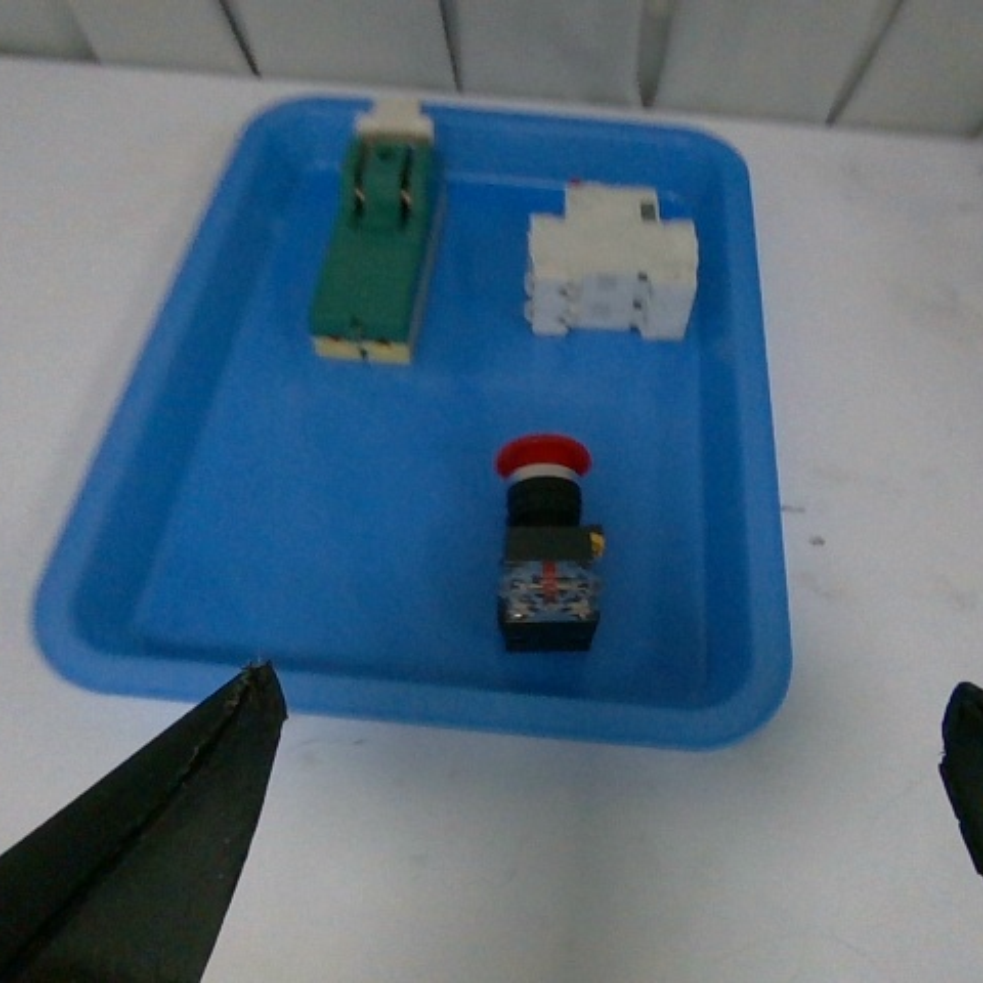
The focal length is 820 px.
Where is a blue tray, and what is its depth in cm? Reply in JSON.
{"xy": [261, 513], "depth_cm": 34.1}
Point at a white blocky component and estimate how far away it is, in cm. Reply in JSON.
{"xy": [611, 263], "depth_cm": 37.5}
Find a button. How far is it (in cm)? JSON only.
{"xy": [547, 543], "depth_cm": 29.8}
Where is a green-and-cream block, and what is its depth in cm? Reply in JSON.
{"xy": [371, 236], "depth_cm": 38.8}
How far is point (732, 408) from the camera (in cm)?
34.4
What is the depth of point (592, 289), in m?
0.38
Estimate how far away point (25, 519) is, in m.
0.34
